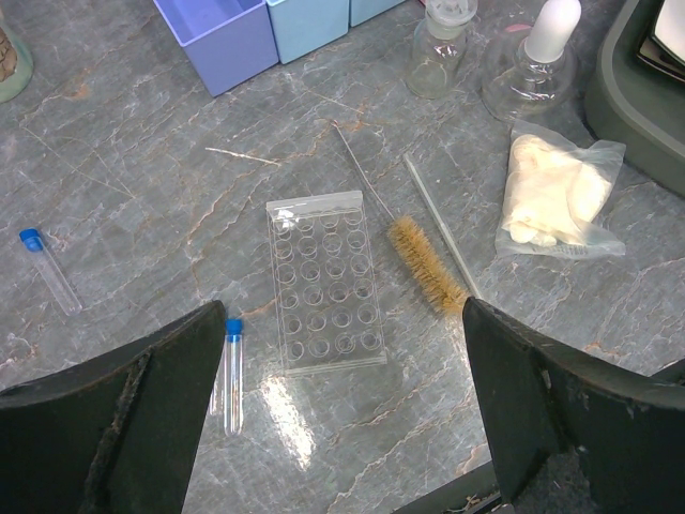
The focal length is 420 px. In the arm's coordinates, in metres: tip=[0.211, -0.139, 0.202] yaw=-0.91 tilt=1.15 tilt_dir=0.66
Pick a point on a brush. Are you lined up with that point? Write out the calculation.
Brush: at (443, 293)
Going straight down, the gripper lands at: (346, 345)
Error right in the image ~ 0.075 m
Error up in the image ~ 0.038 m
Image right, in the arm's axes = (cos(yaw), sin(yaw)) = (cos(-0.91), sin(-0.91)) = (0.614, -0.790)
Image up, in the arm's axes = (-sin(yaw), cos(yaw)) = (0.790, 0.614)
Move = error right * image right + error up * image up = 0.075 * (0.614, -0.790) + 0.038 * (0.790, 0.614) = (0.076, -0.036) m
Goal = tip + move = (0.211, -0.139) + (0.076, -0.036) = (0.287, -0.175) m
Distance to move = sqrt(0.076**2 + (-0.036)**2) = 0.084 m
Lined up (within 0.02 m)? 0.084 >= 0.02, so no
